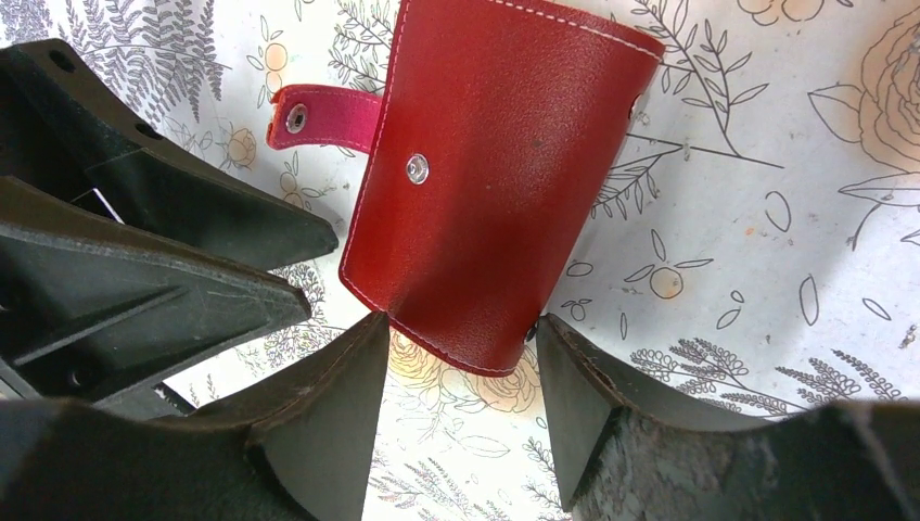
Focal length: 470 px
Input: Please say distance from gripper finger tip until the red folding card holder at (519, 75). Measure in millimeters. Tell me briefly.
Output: That's about 75 mm.
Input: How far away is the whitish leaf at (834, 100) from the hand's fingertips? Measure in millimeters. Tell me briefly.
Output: 114 mm.
